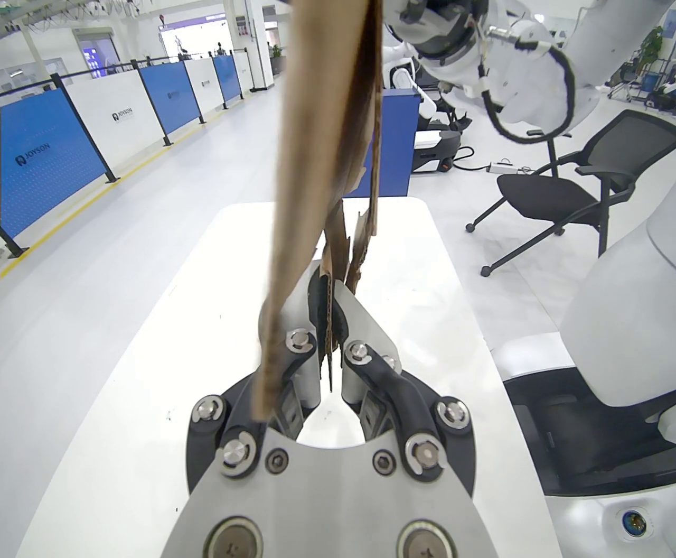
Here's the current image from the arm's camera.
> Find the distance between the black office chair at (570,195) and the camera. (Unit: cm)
Approx. 117.6 centimeters
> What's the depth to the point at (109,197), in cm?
Approx. 256.8 centimeters
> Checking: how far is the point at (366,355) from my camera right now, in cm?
Approx. 8.6 centimeters
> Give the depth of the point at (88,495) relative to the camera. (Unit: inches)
Approx. 10.6 inches
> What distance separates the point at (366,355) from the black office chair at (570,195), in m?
Approx. 1.675 meters
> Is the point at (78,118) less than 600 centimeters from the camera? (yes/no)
Yes
